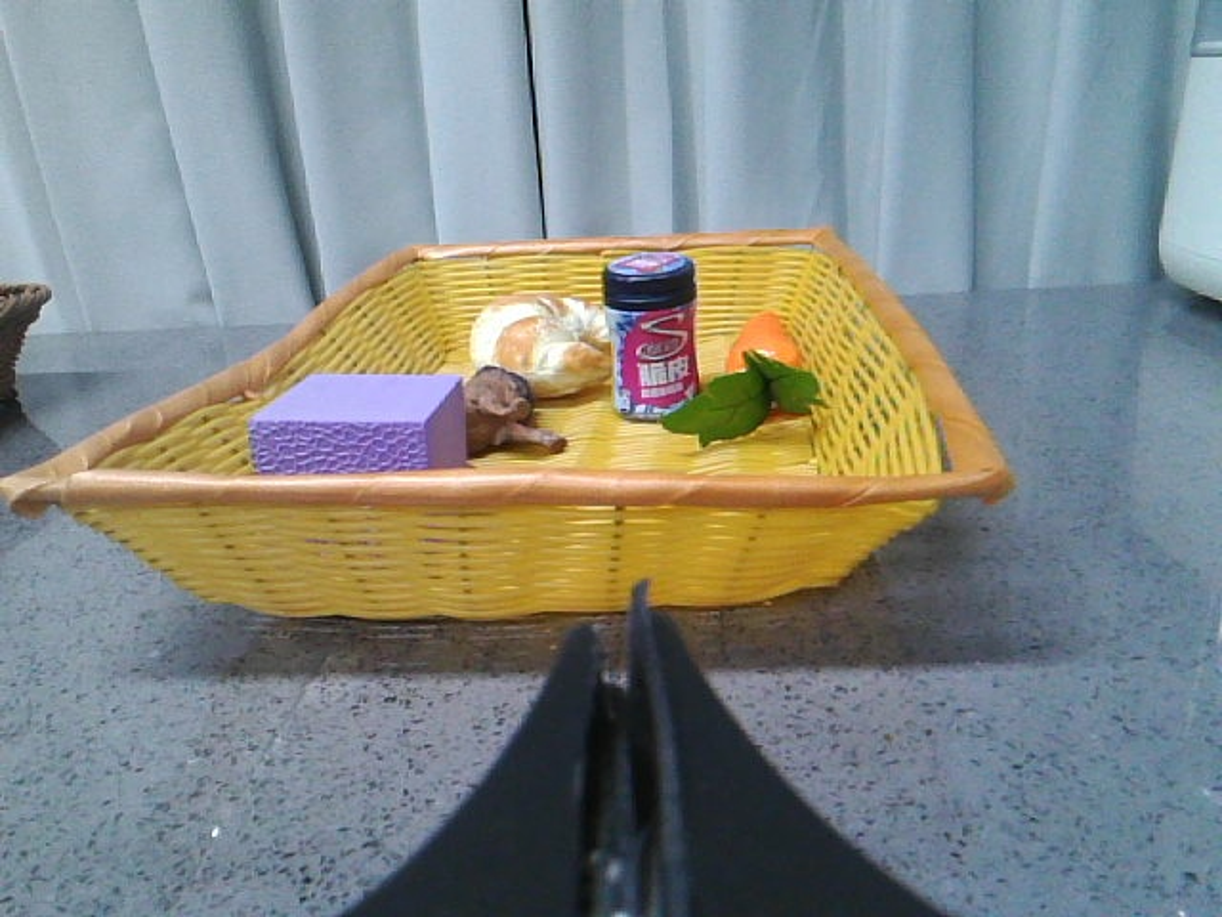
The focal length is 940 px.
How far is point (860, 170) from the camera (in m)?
0.726
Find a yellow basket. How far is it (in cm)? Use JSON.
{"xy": [518, 533], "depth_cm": 27.3}
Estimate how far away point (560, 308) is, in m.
0.558
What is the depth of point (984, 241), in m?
0.742
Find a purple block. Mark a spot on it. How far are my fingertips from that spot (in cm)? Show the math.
Where the fingertips would meet: pixel (629, 694), depth ≈ 11.7 cm
Purple block: pixel (358, 421), depth ≈ 31.2 cm
Forward = object depth - fingertip depth = 31.2 - 11.7 = 19.5 cm
Right of the fingertips ≈ -8.5 cm
Down from the fingertips ≈ -3.7 cm
Straight-line distance = √(forward² + right² + down²) = √(19.5² + (-8.5)² + (-3.7)²) = 21.6 cm
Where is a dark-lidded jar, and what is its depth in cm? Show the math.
Location: (650, 335)
Opposite edges: (649, 252), (653, 420)
Size in the image = √((653 - 649)² + (420 - 252)²) = 168 px
Physical size ≈ 8.6 cm
Depth = focal length × physical size / size in the image = 940 × 8.6 / 168 = 48.1 cm
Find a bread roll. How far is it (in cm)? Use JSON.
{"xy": [545, 344], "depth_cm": 50.4}
